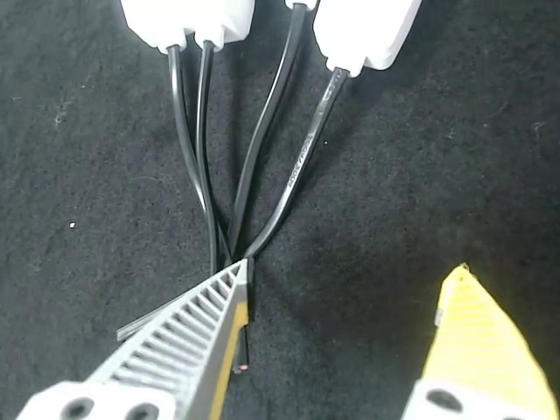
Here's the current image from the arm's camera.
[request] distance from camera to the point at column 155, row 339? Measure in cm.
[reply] About 9.0 centimetres
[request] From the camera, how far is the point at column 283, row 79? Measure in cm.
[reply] About 15.5 centimetres
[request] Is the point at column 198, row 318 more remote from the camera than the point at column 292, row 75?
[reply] No
